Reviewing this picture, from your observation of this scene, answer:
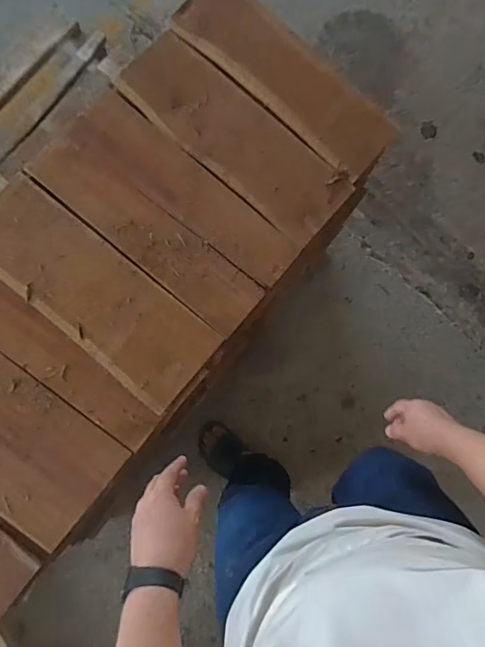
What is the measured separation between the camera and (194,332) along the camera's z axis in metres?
0.922

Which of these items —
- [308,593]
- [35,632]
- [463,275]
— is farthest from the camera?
[463,275]

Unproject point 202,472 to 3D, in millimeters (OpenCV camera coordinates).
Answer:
(-110, 411, 1305)

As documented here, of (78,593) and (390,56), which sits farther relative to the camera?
(390,56)

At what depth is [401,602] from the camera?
1.023 ft

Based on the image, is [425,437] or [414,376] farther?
[414,376]

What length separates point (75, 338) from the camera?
912 millimetres

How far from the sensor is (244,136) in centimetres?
99.3

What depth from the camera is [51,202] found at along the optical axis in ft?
3.077

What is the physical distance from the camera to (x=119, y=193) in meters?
0.947

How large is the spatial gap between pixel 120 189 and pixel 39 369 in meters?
0.378

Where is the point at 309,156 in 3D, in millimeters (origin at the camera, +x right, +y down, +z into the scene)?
(141, -344, 997)

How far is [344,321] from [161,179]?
2.382ft

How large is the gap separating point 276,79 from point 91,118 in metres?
0.386

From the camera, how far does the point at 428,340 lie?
1436 mm

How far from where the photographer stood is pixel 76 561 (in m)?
1.353

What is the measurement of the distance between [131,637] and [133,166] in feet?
2.619

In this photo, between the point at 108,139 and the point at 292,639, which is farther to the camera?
the point at 108,139

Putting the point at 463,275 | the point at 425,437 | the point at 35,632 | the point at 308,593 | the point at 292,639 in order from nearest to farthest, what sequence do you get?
the point at 292,639 → the point at 308,593 → the point at 425,437 → the point at 35,632 → the point at 463,275

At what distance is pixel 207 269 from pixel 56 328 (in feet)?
1.008

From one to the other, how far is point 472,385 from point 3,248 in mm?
1298

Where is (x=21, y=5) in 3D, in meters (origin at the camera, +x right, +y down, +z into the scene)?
(-0.689, -0.994, 1.579)

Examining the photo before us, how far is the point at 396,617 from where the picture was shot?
0.302 metres
